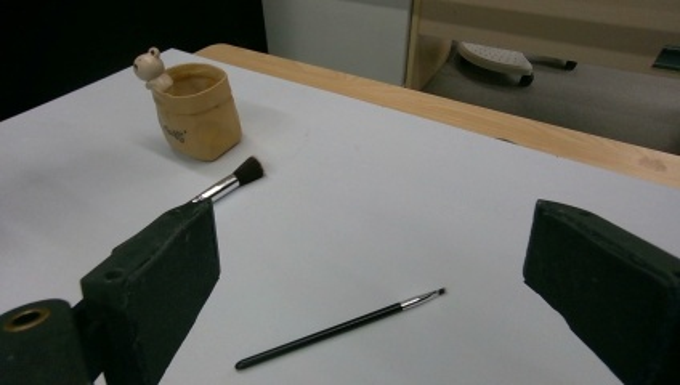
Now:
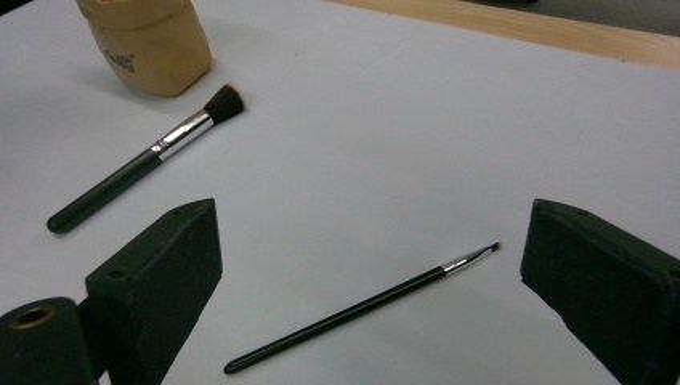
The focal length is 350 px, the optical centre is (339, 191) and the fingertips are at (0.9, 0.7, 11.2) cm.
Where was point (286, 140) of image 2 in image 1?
[294, 201]
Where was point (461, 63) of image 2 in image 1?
[434, 149]
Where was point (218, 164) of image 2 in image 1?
[241, 216]
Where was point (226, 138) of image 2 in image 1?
[248, 197]
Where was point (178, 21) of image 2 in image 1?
[222, 109]
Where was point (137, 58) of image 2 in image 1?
[188, 133]
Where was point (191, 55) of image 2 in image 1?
[227, 132]
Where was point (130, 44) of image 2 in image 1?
[185, 123]
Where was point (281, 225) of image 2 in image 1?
[284, 263]
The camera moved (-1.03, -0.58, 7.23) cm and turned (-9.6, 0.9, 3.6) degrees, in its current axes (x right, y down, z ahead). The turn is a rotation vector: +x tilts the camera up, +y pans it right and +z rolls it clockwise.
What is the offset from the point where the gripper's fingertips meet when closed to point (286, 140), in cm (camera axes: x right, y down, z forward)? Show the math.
Match in image 1: (294, 201)
Lens distortion: small
Corrected for the turn = (294, 201) rotated by (9.6, -0.9, -3.6) degrees = (287, 145)
Parallax in y = 145 - 140 = 5 px, too small to triangulate
Estimated depth ≈ 24.4 cm
Right of the camera = (x - centre x) · depth / focal length = (286 - 339) · 24.4 / 350 = -3.7 cm
Down from the camera = (y - centre y) · depth / focal length = (140 - 191) · 24.4 / 350 = -3.6 cm
From the fingertips = (right, down, depth) - fingertips = (-3.7, -3.6, 24.4) - (0.9, 0.7, 11.2) = (-4.6, -4.3, 13.2) cm
Between the fingers? no
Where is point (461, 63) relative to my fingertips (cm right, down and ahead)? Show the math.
Match in image 1: (434, 149)
Lens distortion: small
Corrected for the turn = (434, 149) rotated by (9.6, -0.9, -3.6) degrees = (427, 82)
Parallax in x = 427 - 461 = -34 px
Pixels from centre = 427 - 339 = 88 px
Depth = (focal length · move right - pixels from centre · move ahead) / parallax = (350 · (-1.03) - 88 · 7.23) / (-34) = (-360.5 - 636.24) / (-34) = -996.74 / (-34) = 29.3 cm
Right of the camera = (x - centre x) · depth / focal length = (461 - 339) · 29.3 / 350 = 10.2 cm
Down from the camera = (y - centre y) · depth / focal length = (63 - 191) · 29.3 / 350 = -10.7 cm
From the fingertips = (right, down, depth) - fingertips = (10.2, -10.7, 29.3) - (0.9, 0.7, 11.2) = (9.3, -11.4, 18.1) cm
Between the fingers? no
